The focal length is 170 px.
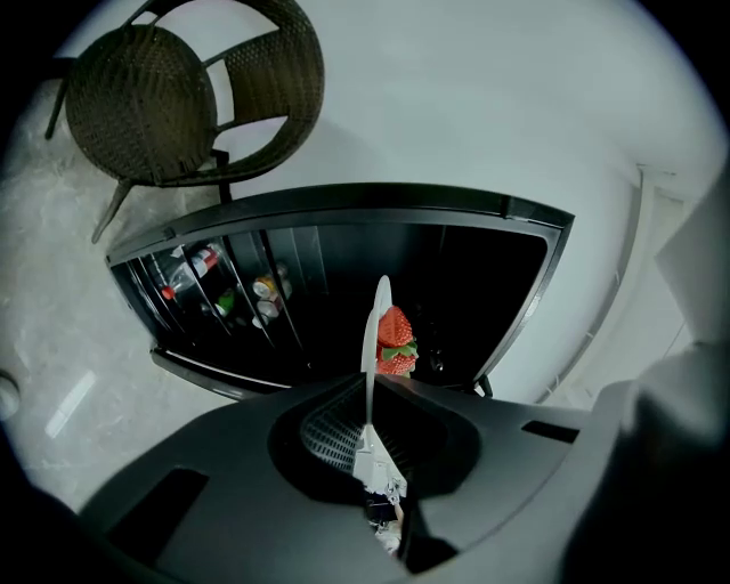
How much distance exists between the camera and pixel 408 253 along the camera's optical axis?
0.482m

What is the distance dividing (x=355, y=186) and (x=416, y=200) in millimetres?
53

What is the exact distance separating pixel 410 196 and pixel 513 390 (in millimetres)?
1904

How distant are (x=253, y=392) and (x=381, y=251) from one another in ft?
1.597

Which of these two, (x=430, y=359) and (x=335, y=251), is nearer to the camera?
(x=430, y=359)

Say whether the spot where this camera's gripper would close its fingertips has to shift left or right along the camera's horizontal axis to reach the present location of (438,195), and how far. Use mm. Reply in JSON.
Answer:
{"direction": "right", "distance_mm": 53}

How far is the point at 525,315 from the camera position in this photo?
197mm

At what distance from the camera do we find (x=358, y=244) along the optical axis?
473 millimetres

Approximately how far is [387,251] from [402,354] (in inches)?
15.18

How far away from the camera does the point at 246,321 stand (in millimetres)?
431

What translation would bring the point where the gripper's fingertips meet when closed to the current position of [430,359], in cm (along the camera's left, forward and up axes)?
(-13.1, 23.4, -9.5)

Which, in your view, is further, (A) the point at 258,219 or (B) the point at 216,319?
(B) the point at 216,319

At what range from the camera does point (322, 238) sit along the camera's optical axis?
0.463 metres

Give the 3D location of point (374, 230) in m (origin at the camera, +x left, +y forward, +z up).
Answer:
(-0.023, 0.451, 0.164)

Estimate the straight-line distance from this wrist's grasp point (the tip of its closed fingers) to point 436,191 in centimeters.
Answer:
14.7

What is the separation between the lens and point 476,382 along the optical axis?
30.8cm

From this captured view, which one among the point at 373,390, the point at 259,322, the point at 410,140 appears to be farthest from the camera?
the point at 410,140

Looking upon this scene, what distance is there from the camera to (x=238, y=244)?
1.509 ft

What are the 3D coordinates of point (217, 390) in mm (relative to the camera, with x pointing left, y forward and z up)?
(378, 318, -254)

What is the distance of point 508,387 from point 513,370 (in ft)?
0.909

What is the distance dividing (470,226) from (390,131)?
0.475m

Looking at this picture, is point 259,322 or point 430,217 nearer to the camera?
point 430,217

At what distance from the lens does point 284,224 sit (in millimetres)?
149

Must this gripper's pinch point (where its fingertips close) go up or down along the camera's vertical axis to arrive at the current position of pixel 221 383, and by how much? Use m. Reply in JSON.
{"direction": "down", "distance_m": 0.178}

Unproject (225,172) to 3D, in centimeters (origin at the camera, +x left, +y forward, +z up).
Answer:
(29.8, 25.9, 25.1)

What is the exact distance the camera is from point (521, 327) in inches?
8.33

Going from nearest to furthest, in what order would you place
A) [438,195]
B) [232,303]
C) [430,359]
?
[438,195]
[430,359]
[232,303]
